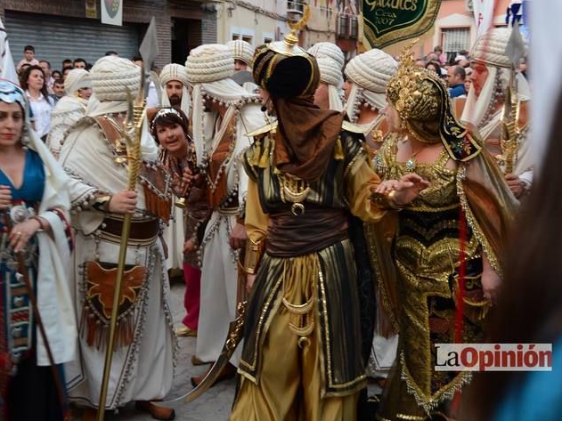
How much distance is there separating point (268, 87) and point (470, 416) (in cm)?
234

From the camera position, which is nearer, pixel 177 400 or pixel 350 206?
pixel 350 206

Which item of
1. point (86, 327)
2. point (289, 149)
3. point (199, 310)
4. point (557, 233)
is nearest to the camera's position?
point (557, 233)

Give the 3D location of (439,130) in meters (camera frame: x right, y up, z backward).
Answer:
(0.73, 0.37, -3.35)

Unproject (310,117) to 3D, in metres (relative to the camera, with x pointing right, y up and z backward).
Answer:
(0.13, 0.43, -3.32)

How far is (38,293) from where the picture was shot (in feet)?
11.2

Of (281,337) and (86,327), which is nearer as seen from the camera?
(281,337)

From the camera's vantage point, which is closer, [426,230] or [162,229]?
[426,230]

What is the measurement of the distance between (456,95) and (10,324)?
712 cm

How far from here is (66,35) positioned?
16832mm

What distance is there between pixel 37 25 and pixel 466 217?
48.3 feet

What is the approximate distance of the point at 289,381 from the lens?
344 centimetres

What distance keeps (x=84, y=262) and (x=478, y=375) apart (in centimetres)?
320

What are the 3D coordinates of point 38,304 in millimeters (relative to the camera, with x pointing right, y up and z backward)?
(-1140, -444, -3423)

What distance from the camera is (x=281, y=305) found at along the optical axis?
11.2ft

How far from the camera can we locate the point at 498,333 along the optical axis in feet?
3.68

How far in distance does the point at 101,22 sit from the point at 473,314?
15117mm

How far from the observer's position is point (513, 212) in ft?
10.9

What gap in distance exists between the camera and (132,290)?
13.6 ft

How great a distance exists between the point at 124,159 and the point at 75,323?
3.17ft

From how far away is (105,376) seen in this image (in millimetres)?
3772

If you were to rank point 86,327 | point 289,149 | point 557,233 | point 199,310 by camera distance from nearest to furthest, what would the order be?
point 557,233 → point 289,149 → point 86,327 → point 199,310

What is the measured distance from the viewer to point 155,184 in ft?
13.7
